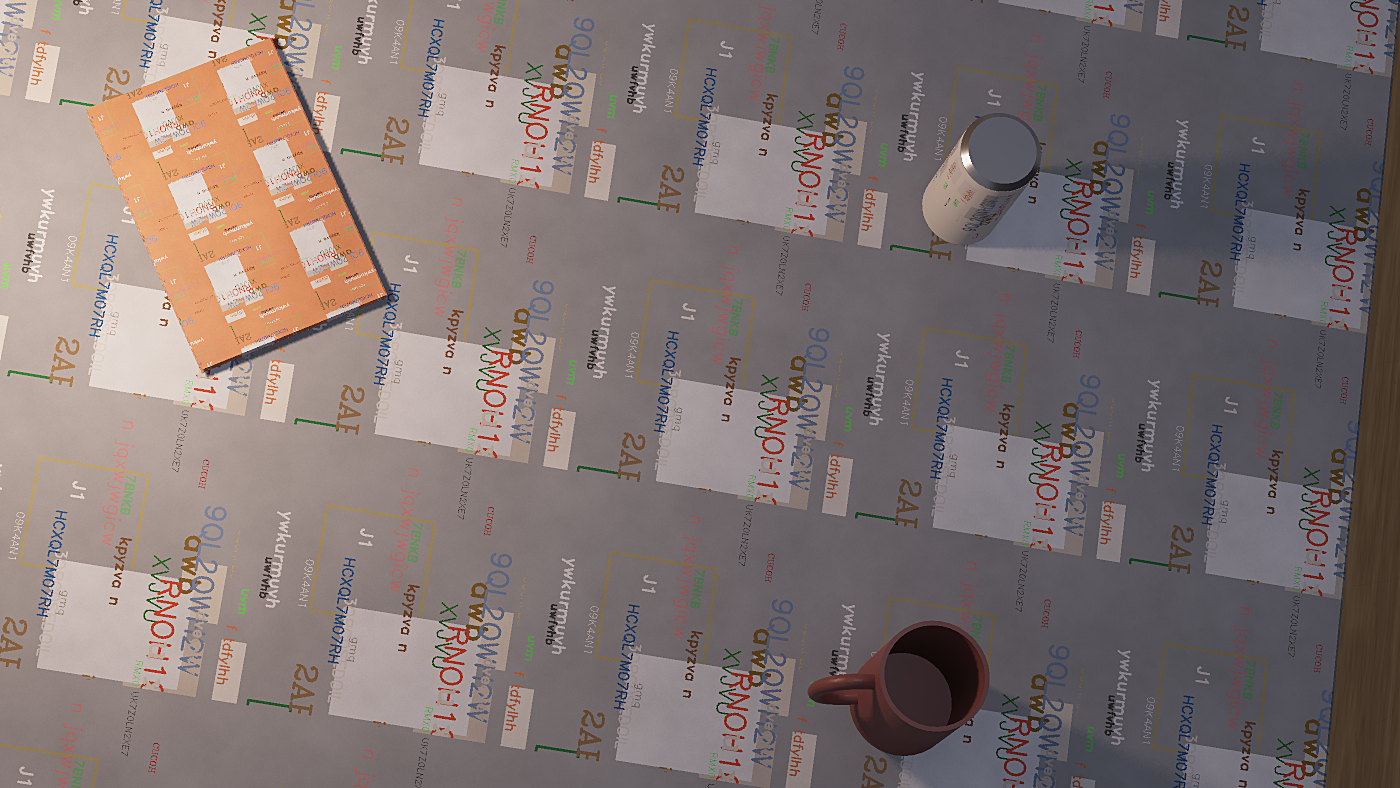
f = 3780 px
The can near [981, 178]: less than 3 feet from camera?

no

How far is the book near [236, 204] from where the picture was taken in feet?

8.1 feet

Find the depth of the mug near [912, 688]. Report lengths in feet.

8.1 feet

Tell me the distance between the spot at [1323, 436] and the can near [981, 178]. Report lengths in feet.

1.1 feet

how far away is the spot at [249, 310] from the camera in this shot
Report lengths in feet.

8.1 feet

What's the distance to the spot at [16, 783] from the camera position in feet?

7.8 feet

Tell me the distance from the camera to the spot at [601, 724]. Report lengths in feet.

8.0 feet

